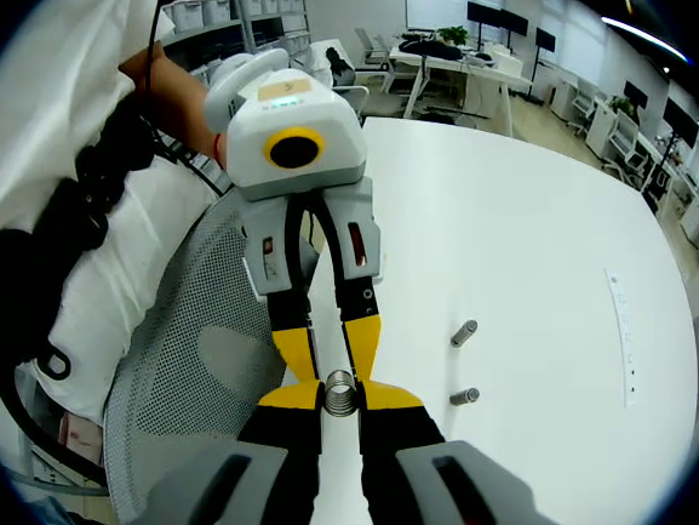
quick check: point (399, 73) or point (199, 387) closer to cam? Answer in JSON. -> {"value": "point (199, 387)"}
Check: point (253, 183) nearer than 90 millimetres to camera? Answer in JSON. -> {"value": false}
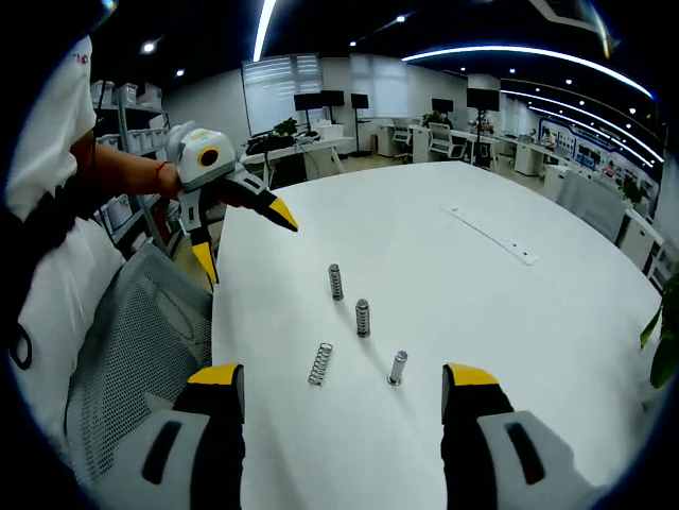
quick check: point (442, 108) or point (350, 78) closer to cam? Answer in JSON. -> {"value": "point (350, 78)"}
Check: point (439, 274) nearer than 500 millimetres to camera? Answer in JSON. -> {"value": true}
